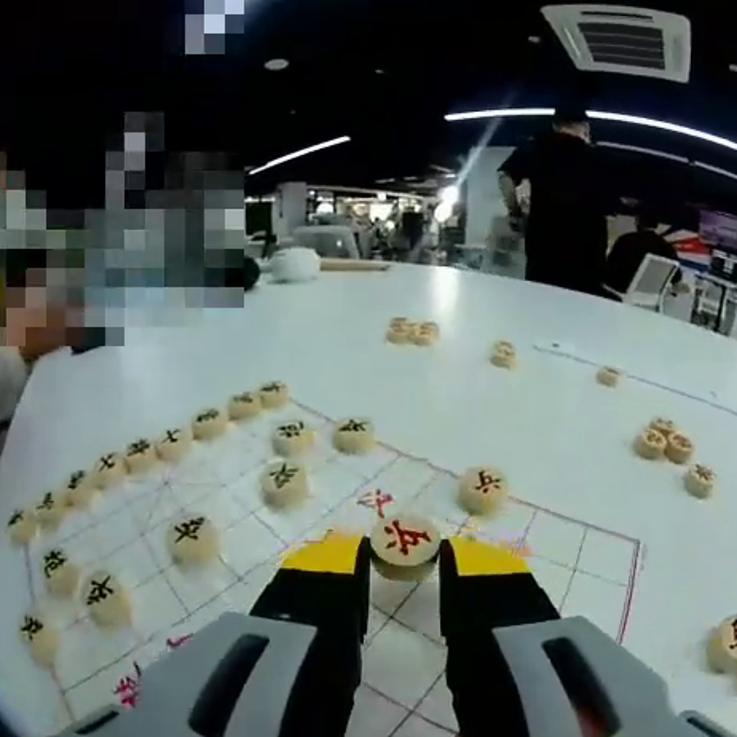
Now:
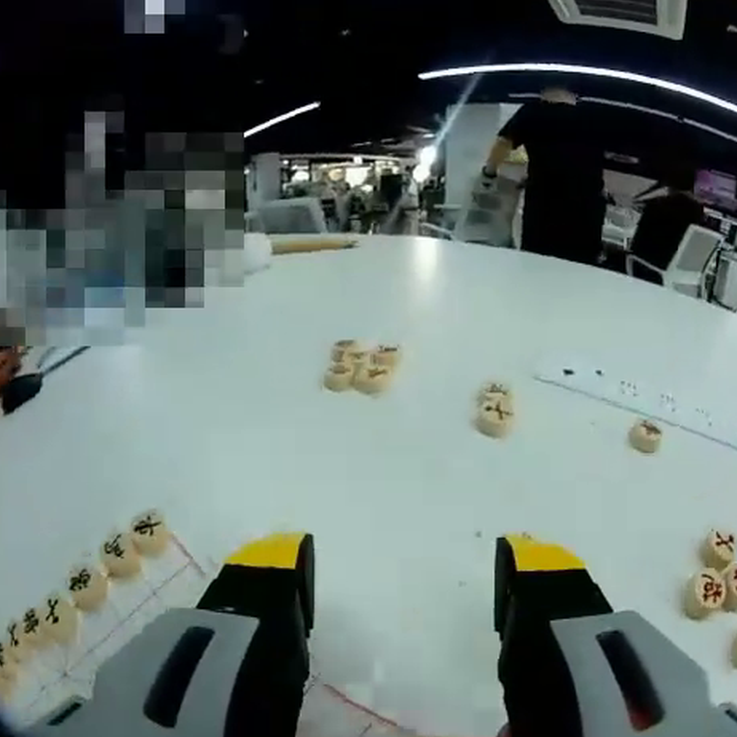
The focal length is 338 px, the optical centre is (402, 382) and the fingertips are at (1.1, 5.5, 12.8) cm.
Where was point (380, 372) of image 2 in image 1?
[427, 333]
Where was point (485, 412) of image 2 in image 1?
[497, 355]
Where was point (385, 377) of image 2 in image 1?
[429, 340]
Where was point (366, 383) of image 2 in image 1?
[419, 339]
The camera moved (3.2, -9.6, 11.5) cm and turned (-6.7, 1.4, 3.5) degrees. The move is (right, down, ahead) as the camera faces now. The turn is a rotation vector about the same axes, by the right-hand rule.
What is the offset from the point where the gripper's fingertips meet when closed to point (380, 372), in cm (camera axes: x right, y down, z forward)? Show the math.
In image 1: (427, 333)
Lens distortion: small
Without the rotation = (427, 333) rotated by (6.7, -1.4, -3.5) degrees = (415, 291)
Disparity in y = 291 - 372 = -81 px
Pixels from centre = 291 - 382 = -91 px
Depth = (focal length * move down - pixels from centre * move ahead) / disparity = (338 * (-9.6) - (-91) * 11.5) / (-81) = (-3244.8 - (-1046.5)) / (-81) = -2198.3 / (-81) = 27.1 cm
Right of the camera = (x - centre x) * depth / focal length = (380 - 402) * 27.1 / 338 = -1.8 cm
Down from the camera = (y - centre y) * depth / focal length = (372 - 382) * 27.1 / 338 = -0.8 cm
Offset = (right, down, depth) - fingertips = (-1.8, -0.8, 27.1) - (1.1, 5.5, 12.8) = (-2.9, -6.3, 14.3) cm
Between the fingers? no
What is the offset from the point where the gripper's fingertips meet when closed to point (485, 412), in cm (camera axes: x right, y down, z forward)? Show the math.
In image 1: (497, 355)
Lens distortion: small
Without the rotation = (497, 355) rotated by (6.7, -1.4, -3.5) degrees = (487, 309)
Disparity in y = 309 - 412 = -103 px
Pixels from centre = 309 - 382 = -73 px
Depth = (focal length * move down - pixels from centre * move ahead) / disparity = (338 * (-9.6) - (-73) * 11.5) / (-103) = (-3244.8 - (-839.5)) / (-103) = -2405.3 / (-103) = 23.4 cm
Right of the camera = (x - centre x) * depth / focal length = (485 - 402) * 23.4 / 338 = 5.7 cm
Down from the camera = (y - centre y) * depth / focal length = (412 - 382) * 23.4 / 338 = 2.1 cm
Offset = (right, down, depth) - fingertips = (5.7, 2.1, 23.4) - (1.1, 5.5, 12.8) = (4.6, -3.4, 10.6) cm
Between the fingers? no
